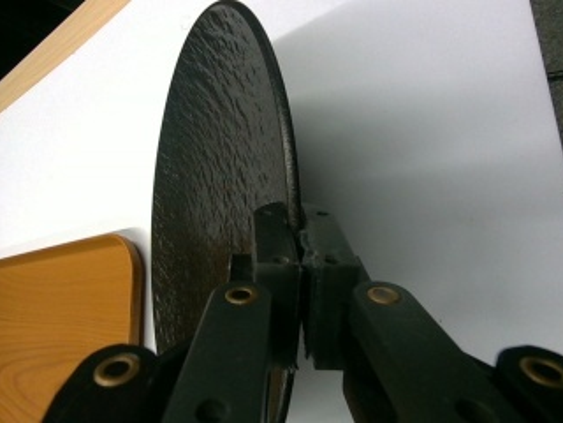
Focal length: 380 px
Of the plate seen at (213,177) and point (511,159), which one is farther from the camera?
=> plate seen at (213,177)
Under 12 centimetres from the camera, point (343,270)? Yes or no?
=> yes
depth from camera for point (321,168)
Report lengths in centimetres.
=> 20.5
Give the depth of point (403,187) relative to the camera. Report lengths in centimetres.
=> 17.9
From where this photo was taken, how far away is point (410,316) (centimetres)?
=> 6.7
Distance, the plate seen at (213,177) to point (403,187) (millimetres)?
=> 88
